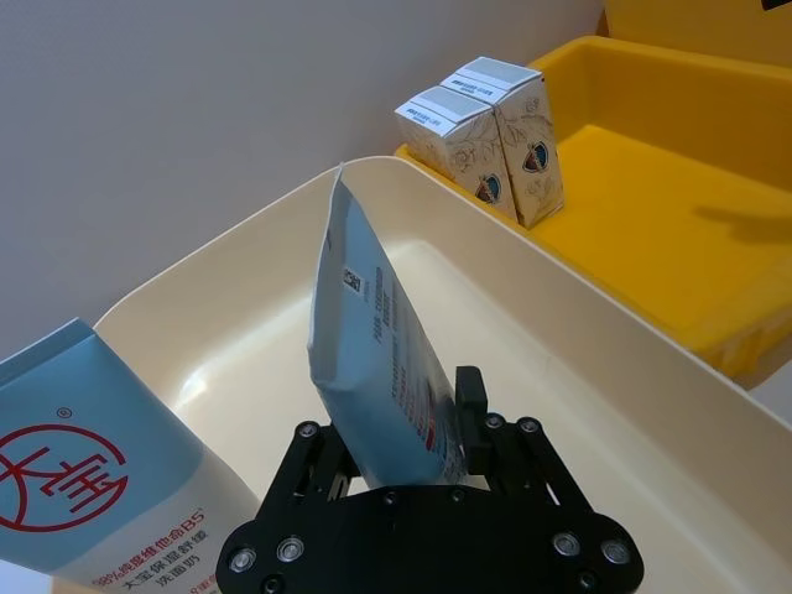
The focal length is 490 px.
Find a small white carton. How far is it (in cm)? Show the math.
Position in the image: (449, 129)
Endpoints: (448, 177), (492, 108)
Apparent size = √((492 − 448)² + (177 − 108)²) = 82 px
True size ≈ 4.5 cm
Distance = focal length × true size ÷ apparent size = 490 × 4.5 ÷ 82 = 26.9 cm
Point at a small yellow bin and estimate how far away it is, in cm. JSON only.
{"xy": [675, 139], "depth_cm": 33.5}
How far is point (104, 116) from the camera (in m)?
0.27
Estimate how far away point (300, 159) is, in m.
0.33
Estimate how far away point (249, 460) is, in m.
0.30
